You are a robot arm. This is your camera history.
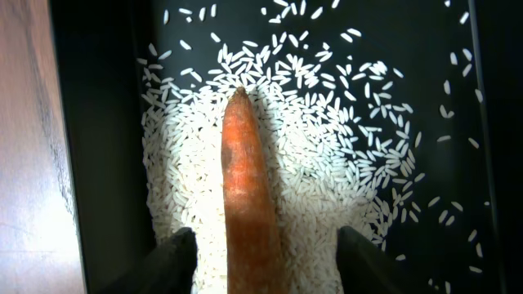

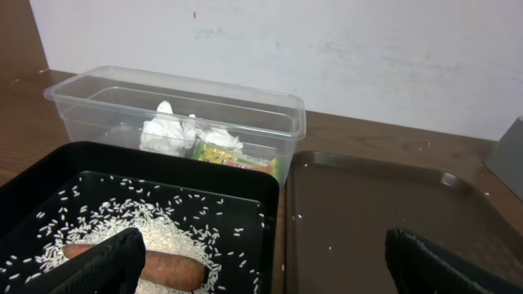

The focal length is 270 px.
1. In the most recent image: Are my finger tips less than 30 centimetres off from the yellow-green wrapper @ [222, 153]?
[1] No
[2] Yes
[2] Yes
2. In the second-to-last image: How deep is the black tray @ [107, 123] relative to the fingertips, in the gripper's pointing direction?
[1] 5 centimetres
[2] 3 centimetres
[2] 3 centimetres
